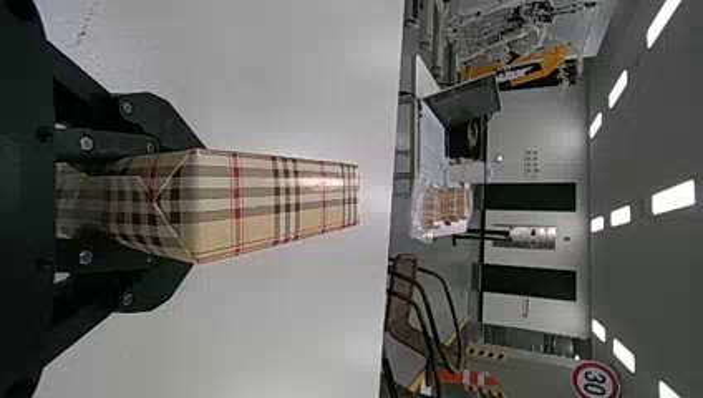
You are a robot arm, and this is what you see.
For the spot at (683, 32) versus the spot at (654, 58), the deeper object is the spot at (654, 58).
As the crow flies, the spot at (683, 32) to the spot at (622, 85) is 2.4 m.
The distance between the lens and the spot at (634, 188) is 5.9 m.
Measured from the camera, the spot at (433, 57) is 4.3 m away.
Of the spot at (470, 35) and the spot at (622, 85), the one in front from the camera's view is the spot at (470, 35).
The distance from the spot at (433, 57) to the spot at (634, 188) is 4.3 m.
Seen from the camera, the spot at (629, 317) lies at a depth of 5.9 m.
